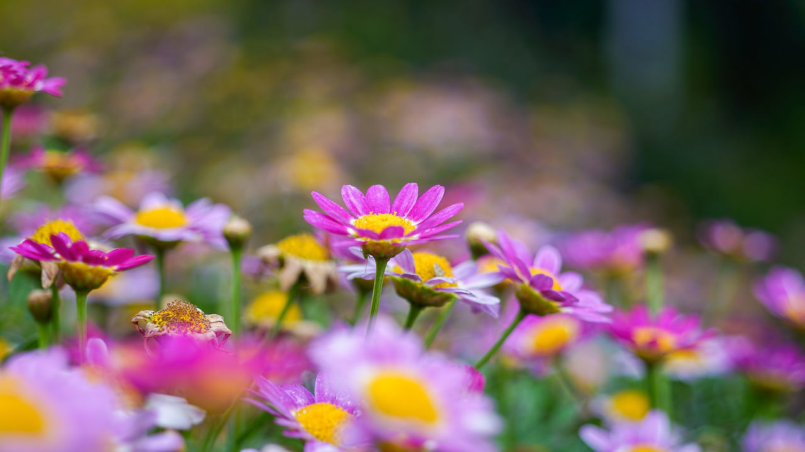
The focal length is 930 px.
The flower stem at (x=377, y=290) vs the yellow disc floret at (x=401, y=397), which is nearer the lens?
The yellow disc floret.
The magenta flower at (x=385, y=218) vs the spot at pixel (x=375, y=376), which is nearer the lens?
The spot at pixel (x=375, y=376).
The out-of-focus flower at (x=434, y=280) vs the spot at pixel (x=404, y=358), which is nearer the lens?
The spot at pixel (x=404, y=358).
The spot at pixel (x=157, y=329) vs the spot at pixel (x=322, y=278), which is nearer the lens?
The spot at pixel (x=157, y=329).
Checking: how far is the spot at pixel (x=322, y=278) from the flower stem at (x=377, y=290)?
63 millimetres.
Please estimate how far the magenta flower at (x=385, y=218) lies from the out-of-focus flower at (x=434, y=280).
22 millimetres.
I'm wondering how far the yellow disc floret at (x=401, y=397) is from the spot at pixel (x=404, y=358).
10 millimetres.
